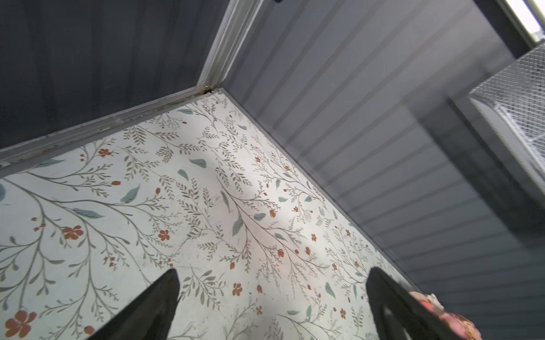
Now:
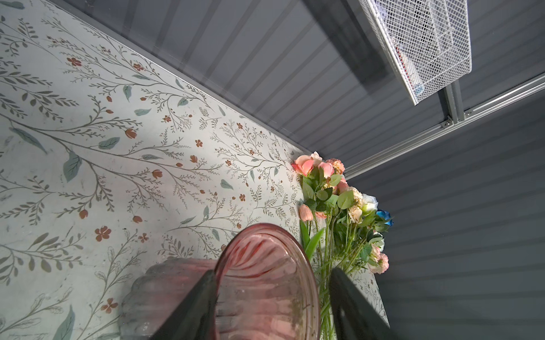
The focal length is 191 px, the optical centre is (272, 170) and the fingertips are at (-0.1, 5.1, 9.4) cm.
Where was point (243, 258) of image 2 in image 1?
out of view
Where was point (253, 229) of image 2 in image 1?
out of view
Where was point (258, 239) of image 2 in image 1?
out of view
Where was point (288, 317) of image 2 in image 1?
out of view
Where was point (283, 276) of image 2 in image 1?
out of view
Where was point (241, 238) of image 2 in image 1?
out of view
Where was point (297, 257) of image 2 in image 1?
out of view
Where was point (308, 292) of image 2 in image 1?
out of view
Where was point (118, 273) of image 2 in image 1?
[235, 336]
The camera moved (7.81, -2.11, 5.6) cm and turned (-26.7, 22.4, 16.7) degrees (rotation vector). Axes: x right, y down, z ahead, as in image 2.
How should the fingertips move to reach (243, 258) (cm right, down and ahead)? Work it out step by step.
Same point in image 1: out of view, so can't triangulate
Estimated depth ≈ 15.8 cm
Right of the camera ≈ -2.4 cm
Down from the camera ≈ 6.9 cm
Offset = (right, down, depth) − fingertips = (-2.4, 6.9, 15.8) − (-0.1, 5.1, 9.4) = (-2.3, 1.8, 6.4) cm
If I closed now, would that point be between the fingertips? no
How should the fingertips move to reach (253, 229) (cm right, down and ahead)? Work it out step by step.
Same point in image 1: out of view, so can't triangulate
Estimated depth ≈ 13.9 cm
Right of the camera ≈ -1.4 cm
Down from the camera ≈ 4.0 cm
Offset = (right, down, depth) − fingertips = (-1.4, 4.0, 13.9) − (-0.1, 5.1, 9.4) = (-1.3, -1.1, 4.5) cm
If I closed now, would that point be between the fingertips? no
